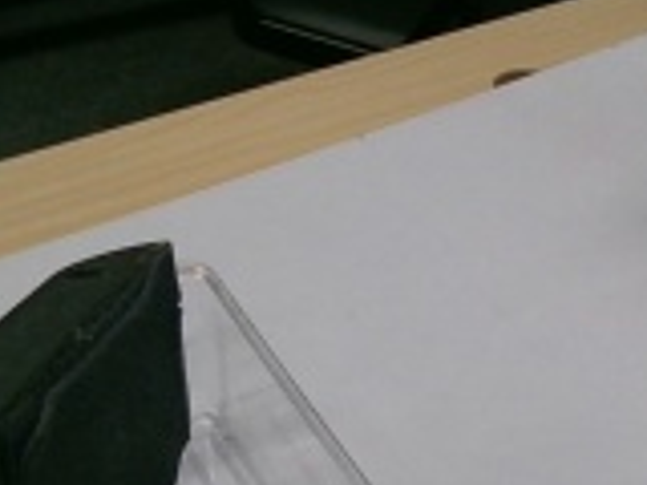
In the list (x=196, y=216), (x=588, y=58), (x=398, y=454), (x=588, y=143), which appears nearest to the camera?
(x=398, y=454)

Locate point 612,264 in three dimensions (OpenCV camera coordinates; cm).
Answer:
(13.8, 1.0, 40.3)

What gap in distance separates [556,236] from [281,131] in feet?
0.58

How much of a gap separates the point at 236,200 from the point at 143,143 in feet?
0.30

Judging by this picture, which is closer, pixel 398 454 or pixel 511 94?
pixel 398 454

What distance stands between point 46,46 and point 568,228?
1.54 metres

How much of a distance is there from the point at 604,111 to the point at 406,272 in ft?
0.62

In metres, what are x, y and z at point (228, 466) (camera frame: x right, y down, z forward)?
(-0.033, 0.080, 0.317)

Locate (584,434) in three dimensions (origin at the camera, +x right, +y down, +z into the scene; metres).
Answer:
(0.101, 0.075, 0.327)

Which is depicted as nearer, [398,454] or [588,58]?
[398,454]

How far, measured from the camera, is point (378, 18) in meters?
1.04

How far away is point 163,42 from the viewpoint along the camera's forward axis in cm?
181.3

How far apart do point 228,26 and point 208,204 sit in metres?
1.51

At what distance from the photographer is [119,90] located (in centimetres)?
167.0

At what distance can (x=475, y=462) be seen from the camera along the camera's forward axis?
31.8 centimetres

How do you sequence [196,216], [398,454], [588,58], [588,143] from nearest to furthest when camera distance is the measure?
[398,454]
[196,216]
[588,143]
[588,58]

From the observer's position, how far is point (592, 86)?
522 millimetres

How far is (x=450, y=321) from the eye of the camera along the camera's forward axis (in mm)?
373

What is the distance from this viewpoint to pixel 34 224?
448 mm

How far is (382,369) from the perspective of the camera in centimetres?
35.2

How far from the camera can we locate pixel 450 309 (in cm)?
37.9

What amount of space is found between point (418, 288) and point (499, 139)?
0.13 m
